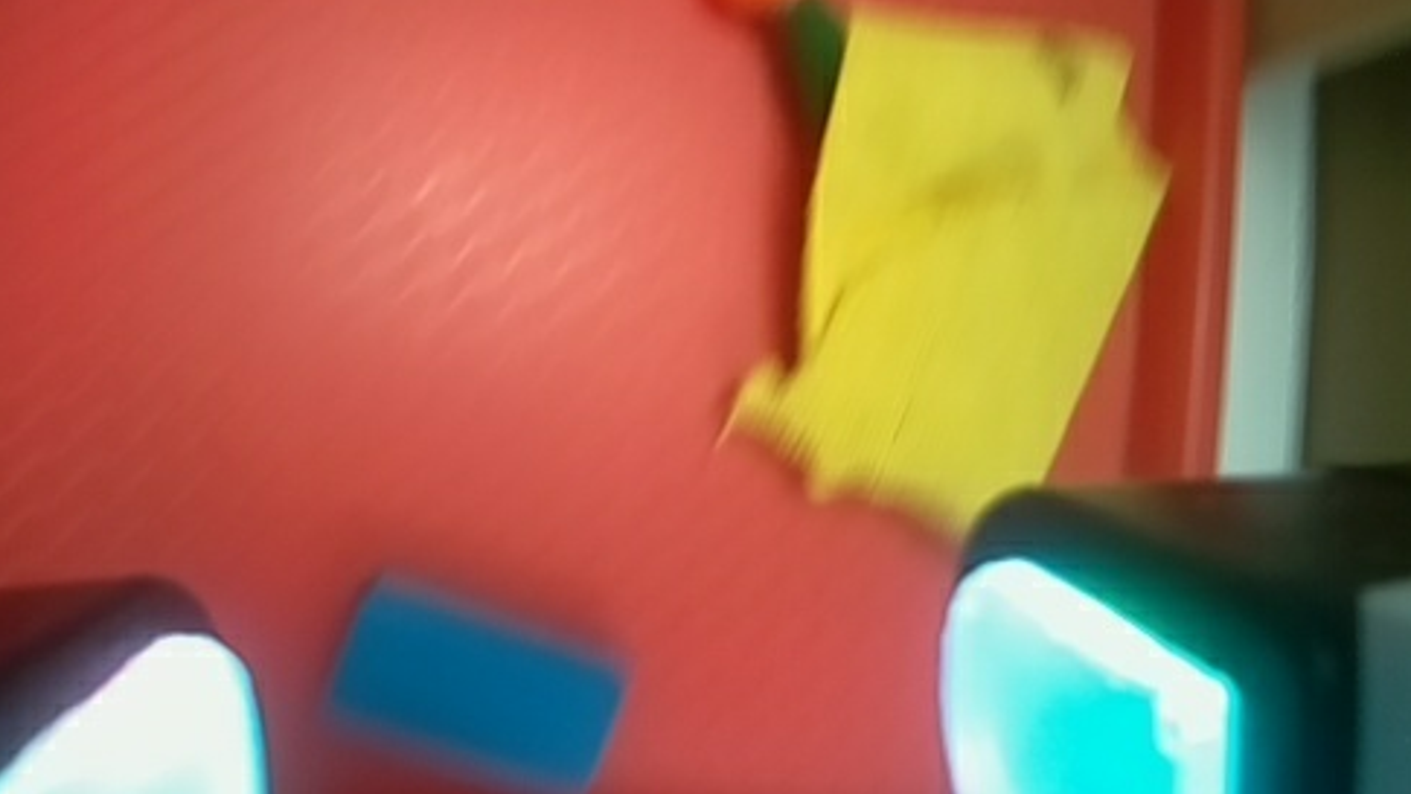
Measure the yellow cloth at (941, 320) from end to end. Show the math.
True span ~ 12.3 cm
Edges: (888, 498), (1029, 30)
Span in the image = sqrt((1029 - 888)**2 + (498 - 30)**2) = 489 px
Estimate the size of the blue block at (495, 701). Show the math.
True span ~ 6.1 cm
Edges: (348, 645), (606, 743)
Span in the image = sqrt((606 - 348)**2 + (743 - 645)**2) = 276 px
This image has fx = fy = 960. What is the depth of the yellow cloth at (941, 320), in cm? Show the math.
Distance from the camera = focal length * true span / span in the image = 960 * 12.3 / 489 = 24.1 cm
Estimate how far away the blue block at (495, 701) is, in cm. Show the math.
Distance from the camera = focal length * true span / span in the image = 960 * 6.1 / 276 = 21.2 cm
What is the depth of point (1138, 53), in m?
0.269
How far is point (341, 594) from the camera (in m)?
0.211
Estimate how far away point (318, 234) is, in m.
0.216
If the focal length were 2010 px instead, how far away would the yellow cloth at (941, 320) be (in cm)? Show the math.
Distance from the camera = focal length * true span / span in the image = 2010 * 12.3 / 489 = 50.6 cm
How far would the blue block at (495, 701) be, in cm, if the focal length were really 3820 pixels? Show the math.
Distance from the camera = focal length * true span / span in the image = 3820 * 6.1 / 276 = 84.4 cm
